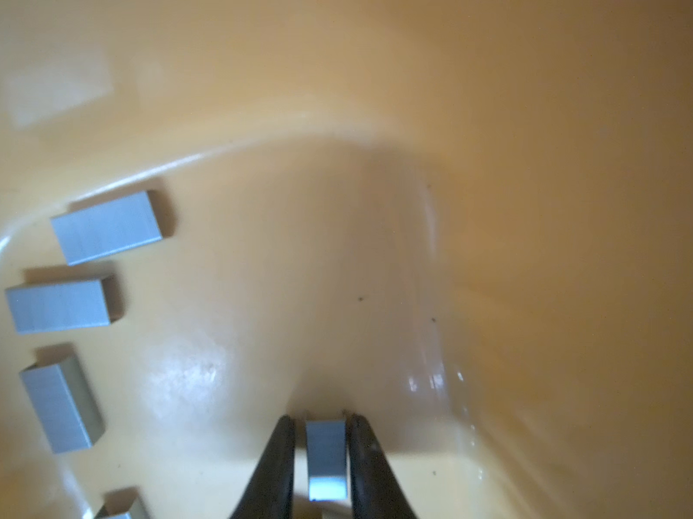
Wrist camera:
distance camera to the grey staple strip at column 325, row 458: 89 mm
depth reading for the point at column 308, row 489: 98 mm
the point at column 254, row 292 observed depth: 84 mm
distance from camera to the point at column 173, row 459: 91 mm
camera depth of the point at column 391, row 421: 97 mm
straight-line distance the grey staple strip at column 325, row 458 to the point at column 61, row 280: 91 mm
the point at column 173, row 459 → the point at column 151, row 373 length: 30 mm
